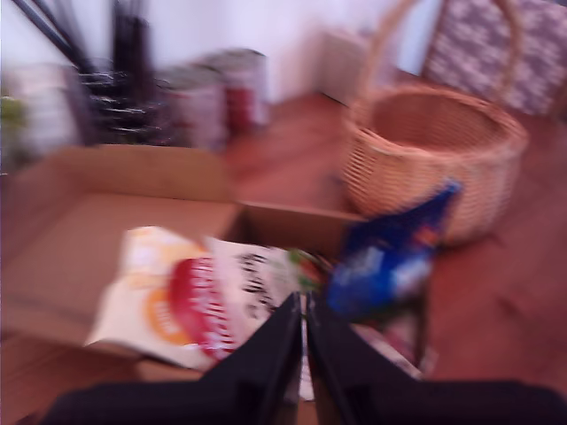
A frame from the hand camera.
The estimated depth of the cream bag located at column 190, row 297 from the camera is 308 millimeters.
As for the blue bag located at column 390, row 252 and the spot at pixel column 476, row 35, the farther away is the spot at pixel column 476, row 35.
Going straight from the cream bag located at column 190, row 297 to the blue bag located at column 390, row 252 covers 153 millimeters.
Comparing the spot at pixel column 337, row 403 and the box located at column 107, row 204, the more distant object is the box located at column 107, row 204.
